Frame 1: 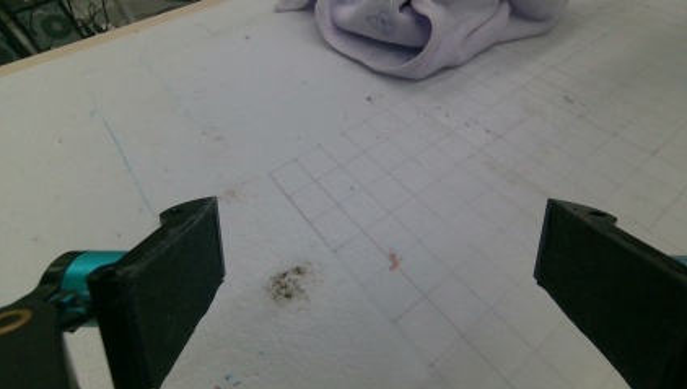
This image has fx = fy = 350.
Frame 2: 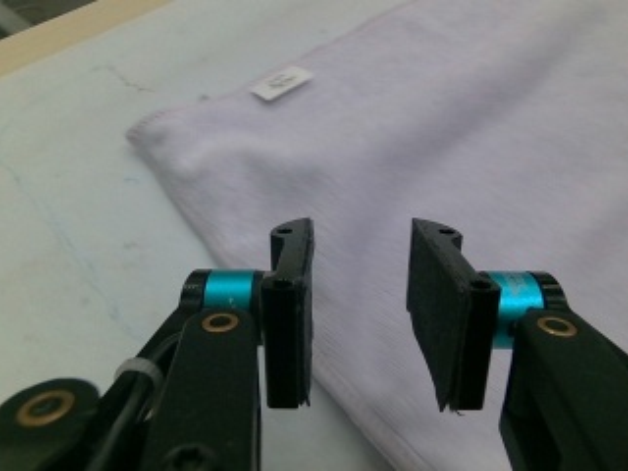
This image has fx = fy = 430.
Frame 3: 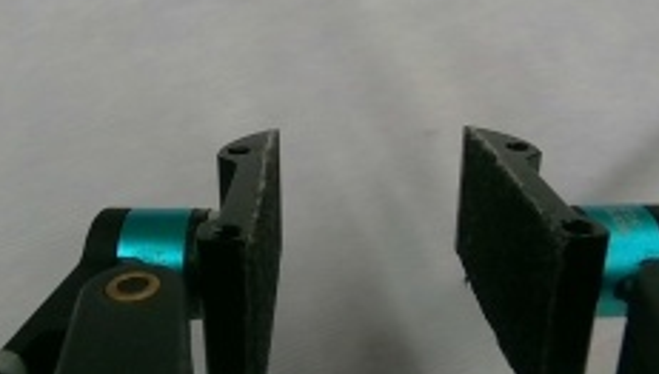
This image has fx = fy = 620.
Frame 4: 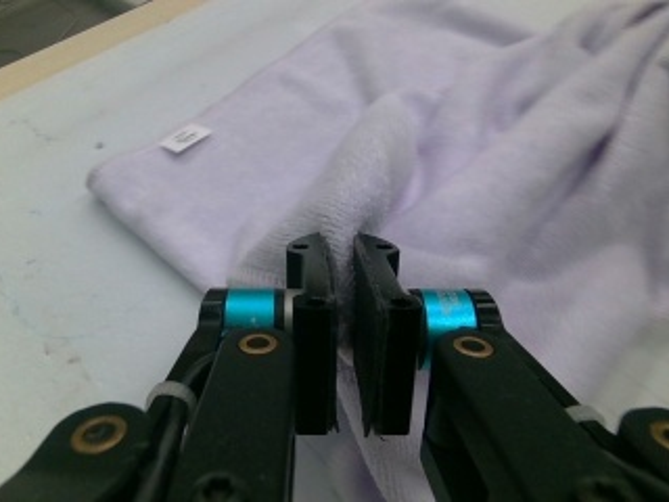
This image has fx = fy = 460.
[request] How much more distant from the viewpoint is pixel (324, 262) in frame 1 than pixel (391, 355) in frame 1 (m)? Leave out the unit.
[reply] 0.030
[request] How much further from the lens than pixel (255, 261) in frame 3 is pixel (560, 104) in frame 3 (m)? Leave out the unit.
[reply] 0.071
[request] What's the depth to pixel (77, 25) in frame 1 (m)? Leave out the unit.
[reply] 1.358
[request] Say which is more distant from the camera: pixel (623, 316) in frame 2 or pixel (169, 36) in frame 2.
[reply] pixel (169, 36) in frame 2
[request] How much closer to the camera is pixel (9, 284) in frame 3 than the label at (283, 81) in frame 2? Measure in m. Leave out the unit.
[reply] 0.090
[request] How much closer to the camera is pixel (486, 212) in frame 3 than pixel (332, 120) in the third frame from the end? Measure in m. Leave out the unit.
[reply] 0.113
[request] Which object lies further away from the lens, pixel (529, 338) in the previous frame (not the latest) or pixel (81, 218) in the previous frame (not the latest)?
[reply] pixel (81, 218) in the previous frame (not the latest)
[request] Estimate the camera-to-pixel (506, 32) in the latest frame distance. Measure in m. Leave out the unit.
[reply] 0.353
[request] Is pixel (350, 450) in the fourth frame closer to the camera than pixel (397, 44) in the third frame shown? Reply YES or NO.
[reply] NO
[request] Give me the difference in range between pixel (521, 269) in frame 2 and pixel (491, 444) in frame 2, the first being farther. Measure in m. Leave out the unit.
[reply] 0.032
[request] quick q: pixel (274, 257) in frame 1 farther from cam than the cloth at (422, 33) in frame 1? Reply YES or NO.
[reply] NO
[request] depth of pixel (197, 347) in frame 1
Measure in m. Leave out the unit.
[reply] 0.162
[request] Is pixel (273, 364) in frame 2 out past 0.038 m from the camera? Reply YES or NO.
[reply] YES
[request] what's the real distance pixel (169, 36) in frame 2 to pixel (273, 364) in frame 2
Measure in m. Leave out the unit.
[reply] 0.236
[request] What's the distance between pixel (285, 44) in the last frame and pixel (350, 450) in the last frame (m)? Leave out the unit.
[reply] 0.294
